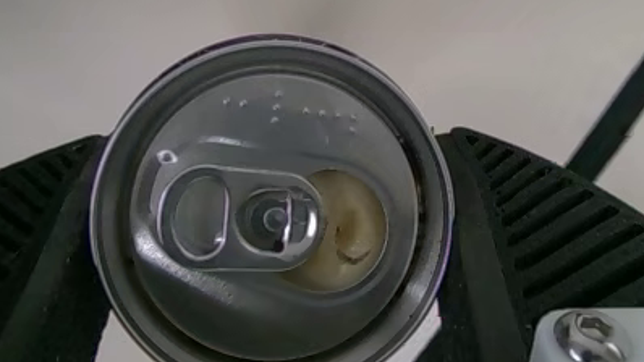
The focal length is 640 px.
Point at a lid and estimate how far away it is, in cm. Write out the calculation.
Position in the image: (271, 210)
Opposite edges: (91, 217), (450, 217)
Size in the image = 450 − 91 = 359 px
Physical size ≈ 5.5 cm
Depth = focal length × physical size / size in the image = 640 × 5.5 / 359 = 9.8 cm
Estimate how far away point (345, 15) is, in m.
0.34
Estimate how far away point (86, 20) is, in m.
0.33
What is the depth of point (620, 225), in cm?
8.5
